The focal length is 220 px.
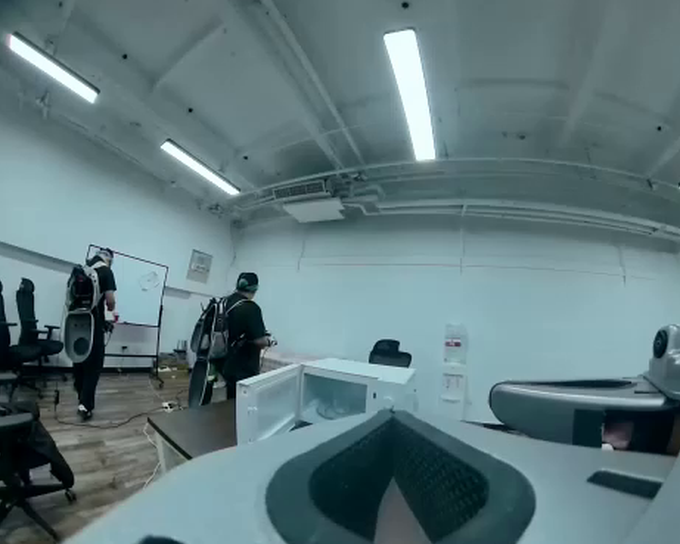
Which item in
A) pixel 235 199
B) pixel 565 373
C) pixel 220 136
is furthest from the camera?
pixel 235 199

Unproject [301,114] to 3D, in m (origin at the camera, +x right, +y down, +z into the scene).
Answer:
(-0.474, -1.715, 2.259)

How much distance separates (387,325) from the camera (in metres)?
2.88

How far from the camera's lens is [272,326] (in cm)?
374.0

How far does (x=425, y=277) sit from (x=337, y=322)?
1424mm

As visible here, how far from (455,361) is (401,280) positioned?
4.228 ft

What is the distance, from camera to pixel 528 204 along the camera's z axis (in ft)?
6.35

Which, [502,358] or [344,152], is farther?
[344,152]

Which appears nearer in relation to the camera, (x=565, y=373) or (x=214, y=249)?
(x=565, y=373)

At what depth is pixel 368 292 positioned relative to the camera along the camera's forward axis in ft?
10.29

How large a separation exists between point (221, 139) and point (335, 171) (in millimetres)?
1789

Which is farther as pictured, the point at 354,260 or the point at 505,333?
the point at 354,260

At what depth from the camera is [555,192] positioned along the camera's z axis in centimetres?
202.3

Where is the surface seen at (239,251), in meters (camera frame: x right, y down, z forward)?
(-2.070, -0.447, 4.611)

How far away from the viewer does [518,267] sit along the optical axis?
7.461 ft

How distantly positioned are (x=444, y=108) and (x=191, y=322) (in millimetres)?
5039

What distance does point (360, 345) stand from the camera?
296.7cm

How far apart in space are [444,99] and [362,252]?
2.27 meters

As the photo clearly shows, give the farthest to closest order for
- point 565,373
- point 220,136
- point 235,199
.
point 235,199 → point 220,136 → point 565,373

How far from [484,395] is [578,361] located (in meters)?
1.32

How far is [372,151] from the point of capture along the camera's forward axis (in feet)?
9.66

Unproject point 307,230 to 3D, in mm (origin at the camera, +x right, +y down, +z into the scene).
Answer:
(-568, -718, 3951)

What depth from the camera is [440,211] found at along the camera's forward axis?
2581mm
